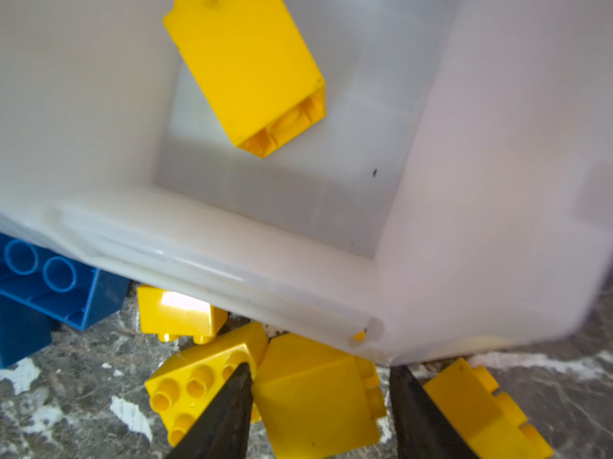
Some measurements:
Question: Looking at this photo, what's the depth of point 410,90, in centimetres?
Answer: About 9.9cm from the camera.

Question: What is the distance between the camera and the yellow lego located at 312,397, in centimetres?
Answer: I'd estimate 8.9cm.

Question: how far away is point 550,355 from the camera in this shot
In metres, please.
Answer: About 0.110m.

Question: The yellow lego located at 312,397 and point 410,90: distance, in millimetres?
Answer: Around 112mm.

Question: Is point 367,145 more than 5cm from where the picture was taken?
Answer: yes

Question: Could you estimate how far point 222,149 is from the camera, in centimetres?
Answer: Roughly 10.9cm from the viewpoint.

